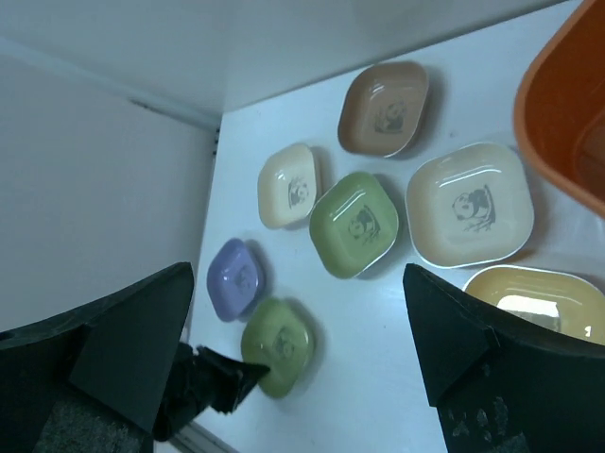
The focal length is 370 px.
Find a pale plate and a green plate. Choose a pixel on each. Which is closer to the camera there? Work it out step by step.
Pale plate: at (288, 178), depth ≈ 70.3 cm
Green plate: at (354, 226), depth ≈ 58.4 cm
Comparison: 58.4 < 70.3
Closer: green plate
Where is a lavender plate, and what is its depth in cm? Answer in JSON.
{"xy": [236, 276], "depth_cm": 75.8}
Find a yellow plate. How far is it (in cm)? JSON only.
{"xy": [558, 301], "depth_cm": 38.8}
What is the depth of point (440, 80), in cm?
52.5
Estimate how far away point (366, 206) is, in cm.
57.4
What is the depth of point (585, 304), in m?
0.373
